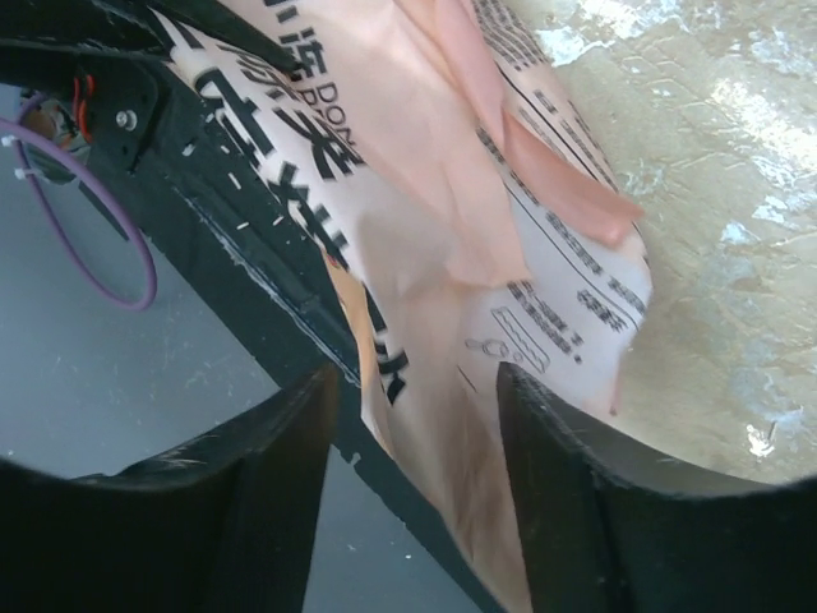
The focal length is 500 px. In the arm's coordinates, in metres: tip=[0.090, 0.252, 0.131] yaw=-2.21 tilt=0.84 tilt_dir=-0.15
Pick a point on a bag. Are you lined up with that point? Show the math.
Bag: pixel (480, 243)
Going straight down, the gripper lands at: (524, 316)
Offset right in the picture ≈ 0.013 m, after correcting for the viewing angle (in raw pixels, the point is left of the landing spot)
Offset up in the picture ≈ 0.038 m
Picture right, in the arm's axes = (cos(yaw), sin(yaw)) = (cos(-2.21), sin(-2.21)) = (-0.597, -0.803)
Picture up, in the arm's axes = (-sin(yaw), cos(yaw)) = (0.803, -0.597)
Move = offset right * picture right + offset up * picture up = 0.013 * (-0.597, -0.803) + 0.038 * (0.803, -0.597) = (0.023, -0.033) m
Target = tip + move = (0.090, 0.252) + (0.023, -0.033) = (0.113, 0.219) m
Distance to move = sqrt(0.023^2 + (-0.033)^2) = 0.040 m
Lined up (within 0.02 m)? 0.040 >= 0.02, so no
